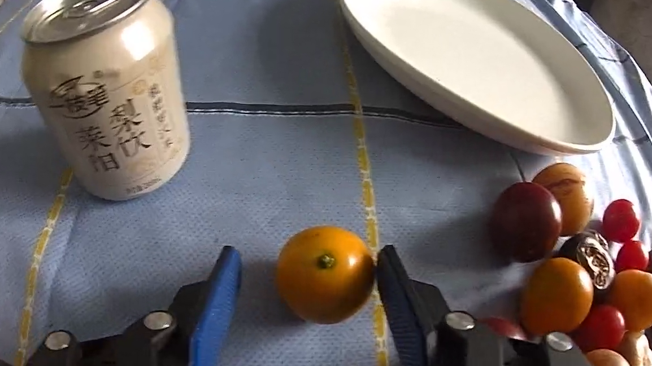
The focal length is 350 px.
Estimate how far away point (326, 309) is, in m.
0.112
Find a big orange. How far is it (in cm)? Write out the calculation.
Location: (326, 267)
Endpoints: (275, 274), (373, 274)
Size in pixels = 373 - 275 = 98 px
Physical size ≈ 3.4 cm
Depth = focal length × physical size / size in pixels = 350 × 3.4 / 98 = 12.1 cm
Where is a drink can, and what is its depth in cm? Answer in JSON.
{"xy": [100, 74], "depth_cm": 9.5}
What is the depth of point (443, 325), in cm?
7.4
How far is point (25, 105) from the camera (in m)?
0.175
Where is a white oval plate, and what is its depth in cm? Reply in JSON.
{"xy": [464, 46], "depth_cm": 26.6}
